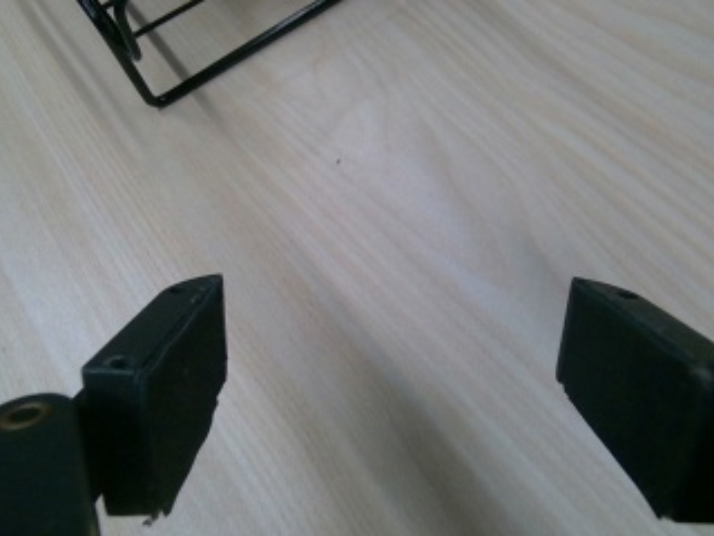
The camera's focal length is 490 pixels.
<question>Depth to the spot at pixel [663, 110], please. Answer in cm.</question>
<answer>approximately 18 cm</answer>
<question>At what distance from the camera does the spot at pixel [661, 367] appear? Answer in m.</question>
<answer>approximately 0.07 m</answer>
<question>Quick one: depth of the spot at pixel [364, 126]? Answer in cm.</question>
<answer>approximately 18 cm</answer>
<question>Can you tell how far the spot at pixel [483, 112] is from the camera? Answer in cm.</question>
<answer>approximately 19 cm</answer>
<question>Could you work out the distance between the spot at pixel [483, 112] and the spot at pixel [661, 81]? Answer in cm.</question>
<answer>approximately 7 cm</answer>
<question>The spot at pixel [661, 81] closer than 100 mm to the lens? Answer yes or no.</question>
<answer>no</answer>
